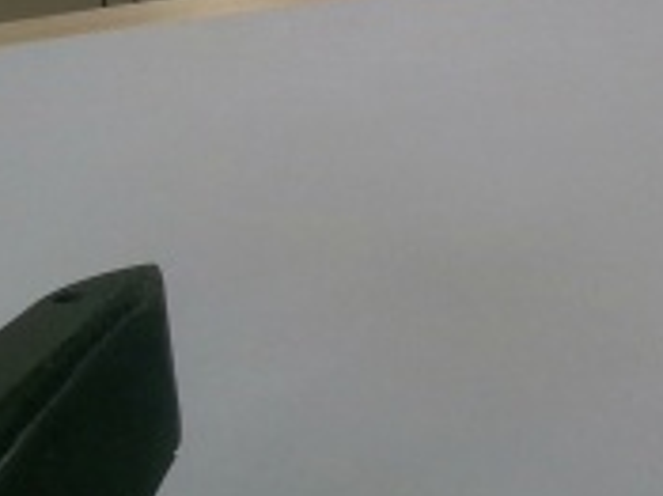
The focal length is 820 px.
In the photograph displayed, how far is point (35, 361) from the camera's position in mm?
77

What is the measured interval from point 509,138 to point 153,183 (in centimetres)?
12.4

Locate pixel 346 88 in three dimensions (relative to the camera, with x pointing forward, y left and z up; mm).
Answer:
(329, -7, 63)

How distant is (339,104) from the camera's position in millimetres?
320

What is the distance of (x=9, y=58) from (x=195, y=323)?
19.5 centimetres

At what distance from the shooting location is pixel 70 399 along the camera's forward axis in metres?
0.08

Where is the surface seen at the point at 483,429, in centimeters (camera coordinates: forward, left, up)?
(18.9, -3.6, -4.2)

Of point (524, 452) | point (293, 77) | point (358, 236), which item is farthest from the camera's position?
point (293, 77)

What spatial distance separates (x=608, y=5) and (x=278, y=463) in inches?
11.72

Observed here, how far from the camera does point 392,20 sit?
0.38 m

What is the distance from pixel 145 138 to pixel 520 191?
0.14 metres

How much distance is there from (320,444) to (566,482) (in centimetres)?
5.6

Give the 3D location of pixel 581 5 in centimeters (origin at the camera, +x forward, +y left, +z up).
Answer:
(38.7, -12.2, 11.9)

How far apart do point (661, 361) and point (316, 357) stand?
3.47 inches

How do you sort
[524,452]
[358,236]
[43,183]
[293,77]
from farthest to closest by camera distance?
1. [293,77]
2. [43,183]
3. [358,236]
4. [524,452]

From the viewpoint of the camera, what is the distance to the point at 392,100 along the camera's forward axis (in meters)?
0.32

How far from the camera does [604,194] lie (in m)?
0.26

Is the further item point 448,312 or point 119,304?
point 448,312

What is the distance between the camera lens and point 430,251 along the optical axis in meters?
0.24

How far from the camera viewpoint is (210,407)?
0.665 ft

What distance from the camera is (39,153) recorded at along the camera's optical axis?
30.3cm

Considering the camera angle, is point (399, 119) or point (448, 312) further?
point (399, 119)
